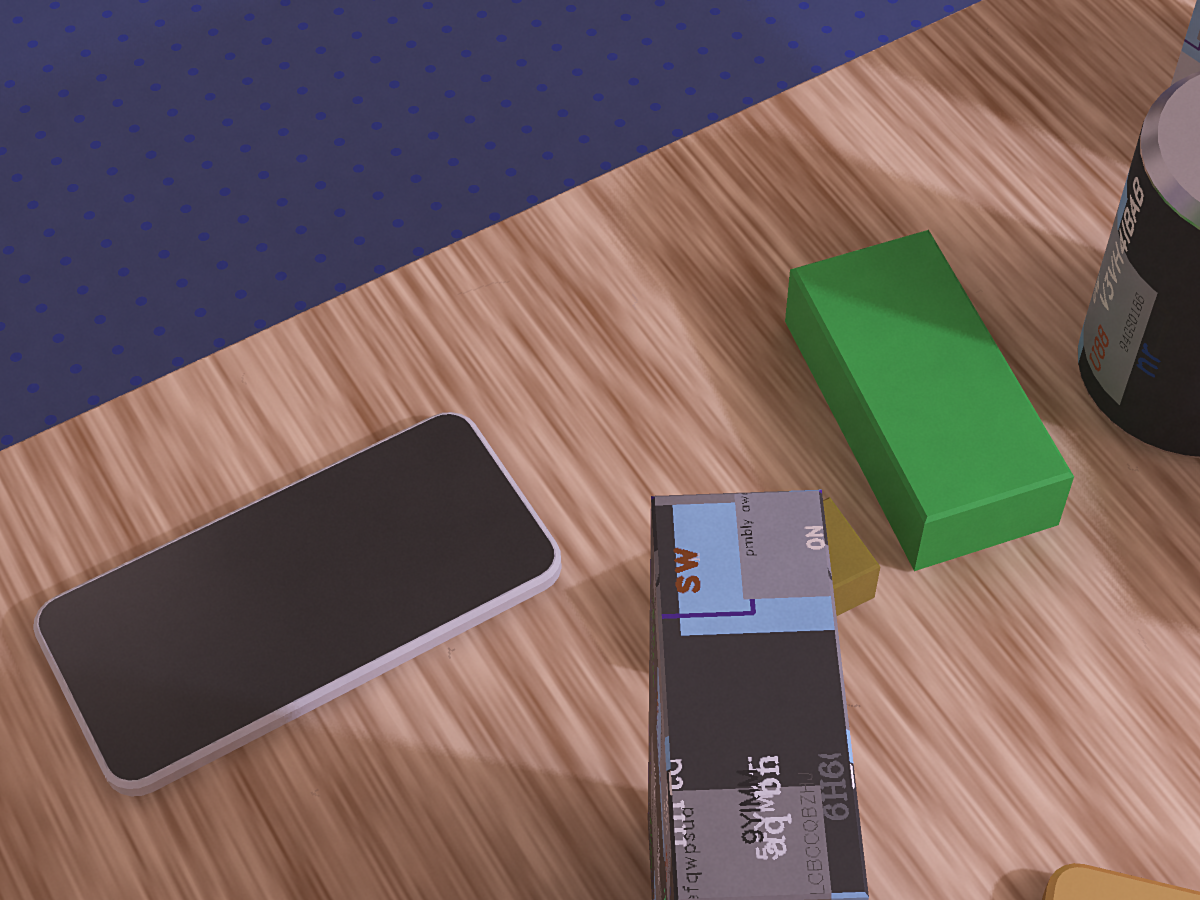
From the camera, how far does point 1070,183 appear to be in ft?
2.349

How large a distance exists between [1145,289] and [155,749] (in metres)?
0.323

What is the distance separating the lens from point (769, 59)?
1601 mm

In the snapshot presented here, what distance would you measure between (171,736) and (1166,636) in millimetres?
300

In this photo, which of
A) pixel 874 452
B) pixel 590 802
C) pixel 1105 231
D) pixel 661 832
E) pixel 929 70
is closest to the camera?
pixel 661 832

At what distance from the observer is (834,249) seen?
700 millimetres

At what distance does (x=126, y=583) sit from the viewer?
2.027 feet

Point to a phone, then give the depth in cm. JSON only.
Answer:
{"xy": [293, 601], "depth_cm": 61.3}

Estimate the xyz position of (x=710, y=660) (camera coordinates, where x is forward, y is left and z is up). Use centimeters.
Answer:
(41.4, -2.3, -4.3)

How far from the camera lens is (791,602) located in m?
0.422

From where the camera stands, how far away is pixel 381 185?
1.531m

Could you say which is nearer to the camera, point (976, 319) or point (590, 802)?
point (590, 802)

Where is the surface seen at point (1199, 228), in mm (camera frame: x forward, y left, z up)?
(565, -169, 62)

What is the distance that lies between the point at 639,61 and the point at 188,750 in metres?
1.102

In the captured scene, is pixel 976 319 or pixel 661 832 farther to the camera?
pixel 976 319

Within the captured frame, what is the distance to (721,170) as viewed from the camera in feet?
2.369

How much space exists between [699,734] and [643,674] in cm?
20.2

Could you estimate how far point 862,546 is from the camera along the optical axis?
0.607m
